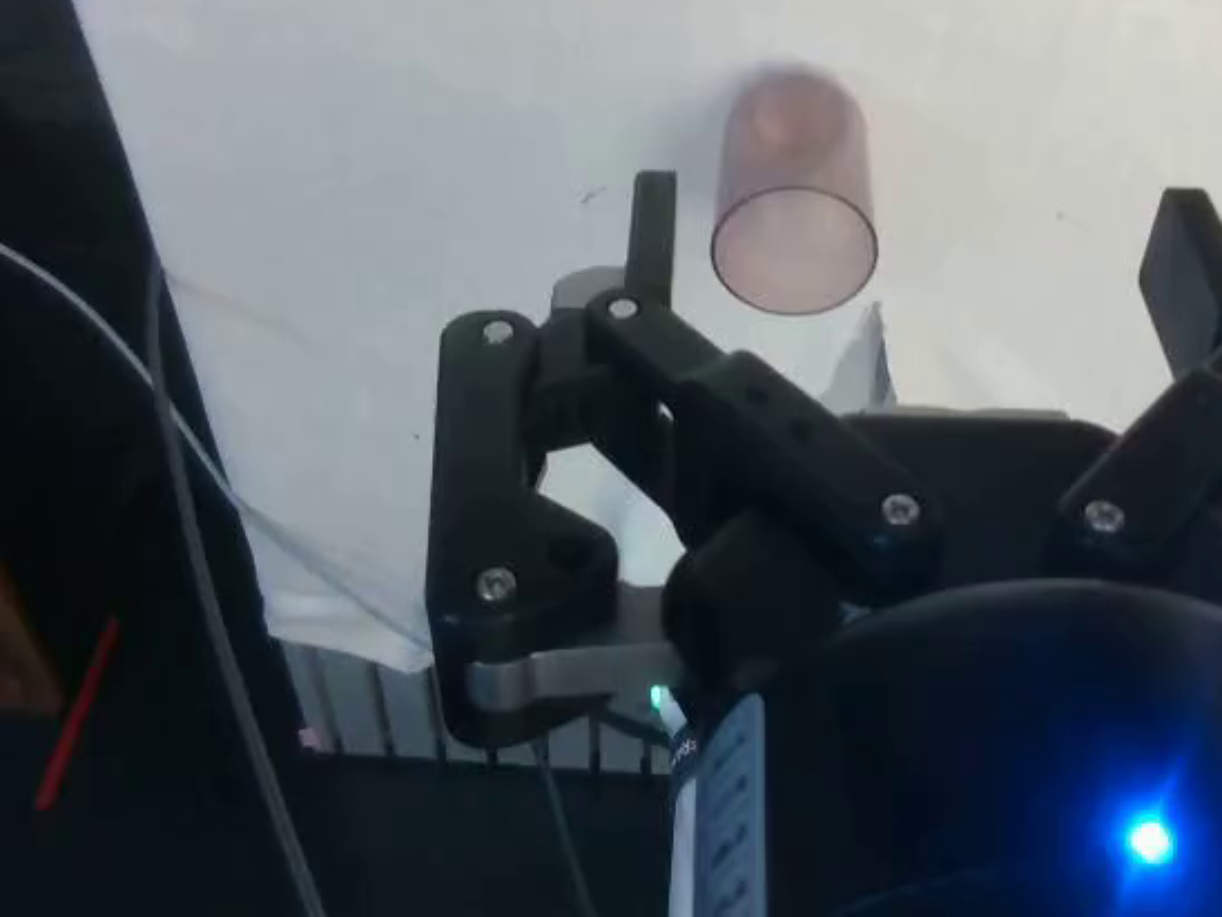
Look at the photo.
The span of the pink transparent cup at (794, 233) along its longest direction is 11 cm.
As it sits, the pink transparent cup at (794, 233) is 9 cm tall.
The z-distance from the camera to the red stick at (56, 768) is 104 cm.
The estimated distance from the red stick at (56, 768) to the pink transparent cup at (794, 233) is 80 cm.
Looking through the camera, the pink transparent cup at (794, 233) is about 56 cm away.
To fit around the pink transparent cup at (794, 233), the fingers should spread 6 cm.
